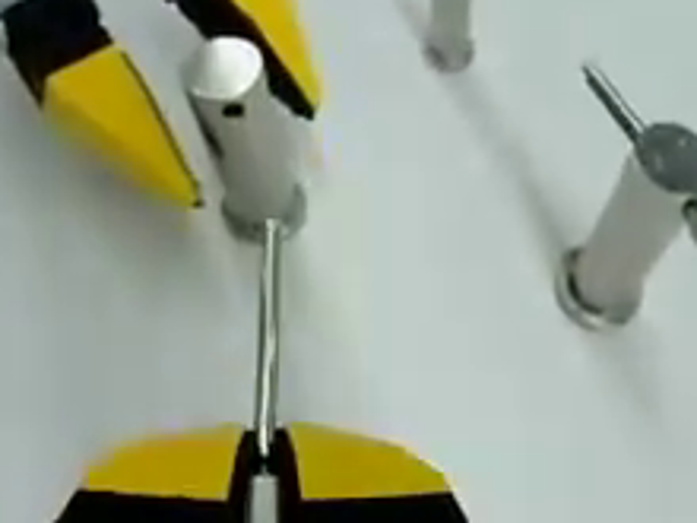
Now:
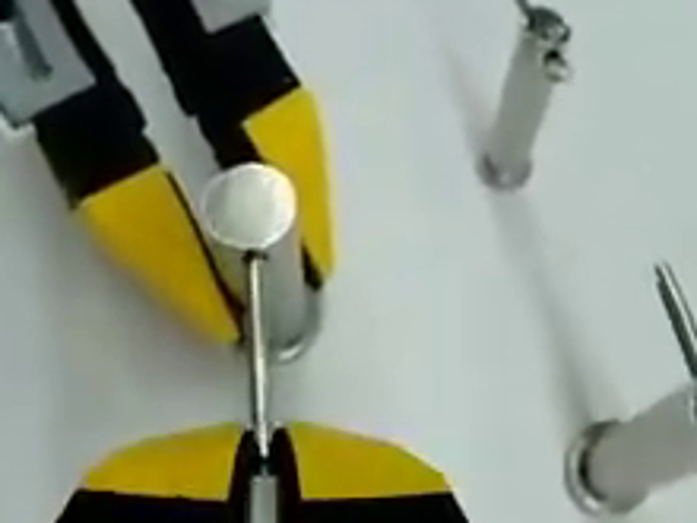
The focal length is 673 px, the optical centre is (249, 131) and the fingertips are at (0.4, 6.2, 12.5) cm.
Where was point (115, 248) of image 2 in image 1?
[83, 118]
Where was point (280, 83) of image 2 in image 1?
out of view
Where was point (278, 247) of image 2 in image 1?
[252, 97]
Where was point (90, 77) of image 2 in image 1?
out of view
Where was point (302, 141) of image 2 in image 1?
out of view
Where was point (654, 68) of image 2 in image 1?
out of view
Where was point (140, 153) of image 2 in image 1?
[98, 38]
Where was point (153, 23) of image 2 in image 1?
out of view
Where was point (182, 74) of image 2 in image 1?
out of view
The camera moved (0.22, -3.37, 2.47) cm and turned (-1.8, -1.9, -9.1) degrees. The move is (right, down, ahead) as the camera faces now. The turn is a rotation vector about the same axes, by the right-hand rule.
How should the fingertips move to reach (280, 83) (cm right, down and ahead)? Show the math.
Same point in image 1: out of view, so can't triangulate
Depth: about 16.7 cm
Right of the camera = (x - centre x) * depth / focal length = (280 - 249) * 16.7 / 673 = 0.8 cm
Down from the camera = (y - centre y) * depth / focal length = (83 - 131) * 16.7 / 673 = -1.2 cm
From the fingertips = (right, down, depth) - fingertips = (0.8, -1.2, 16.7) - (0.4, 6.2, 12.5) = (0.4, -7.4, 4.2) cm
If I closed now, would that point be between the fingertips? no
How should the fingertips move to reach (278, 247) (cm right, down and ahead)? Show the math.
Same point in image 1: (252, 97)
Lens distortion: small
Without the rotation = (252, 97) rotated by (1.8, 1.9, 9.1) degrees = (281, 78)
Disparity in y = 78 - 247 = -169 px
Pixels from centre = 78 - 131 = -53 px
Depth = (focal length * move down - pixels from centre * move ahead) / disparity = (673 * (-3.37) - (-53) * 2.47) / (-169) = (-2268.01 - (-130.91)) / (-169) = -2137.1 / (-169) = 12.6 cm
Right of the camera = (x - centre x) * depth / focal length = (278 - 249) * 12.6 / 673 = 0.5 cm
Down from the camera = (y - centre y) * depth / focal length = (247 - 131) * 12.6 / 673 = 2.2 cm
From the fingertips = (right, down, depth) - fingertips = (0.5, 2.2, 12.6) - (0.4, 6.2, 12.5) = (0.1, -4.0, 0.1) cm
If I closed now, would that point be between the fingertips? no
